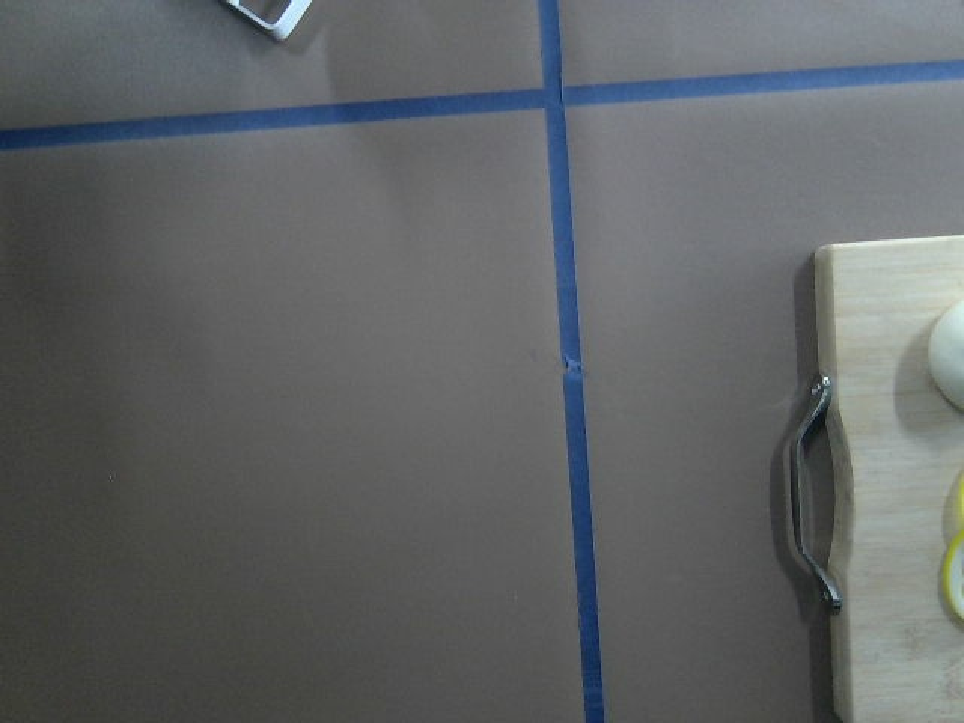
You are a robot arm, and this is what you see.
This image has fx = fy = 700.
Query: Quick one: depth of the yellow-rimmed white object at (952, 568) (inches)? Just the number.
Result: 13.0
